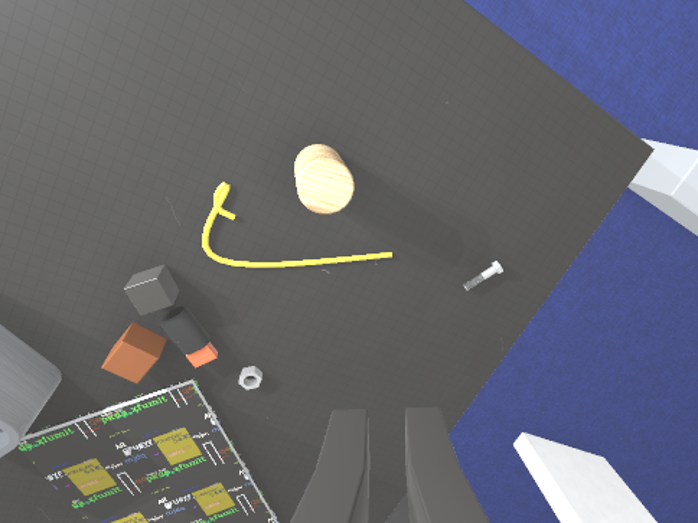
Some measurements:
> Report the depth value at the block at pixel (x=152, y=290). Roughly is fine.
37 cm
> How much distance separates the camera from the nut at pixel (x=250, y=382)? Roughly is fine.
44 cm
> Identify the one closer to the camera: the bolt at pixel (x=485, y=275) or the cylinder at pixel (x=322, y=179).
the cylinder
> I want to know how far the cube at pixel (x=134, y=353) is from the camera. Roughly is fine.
38 cm
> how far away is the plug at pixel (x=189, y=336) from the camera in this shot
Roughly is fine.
40 cm
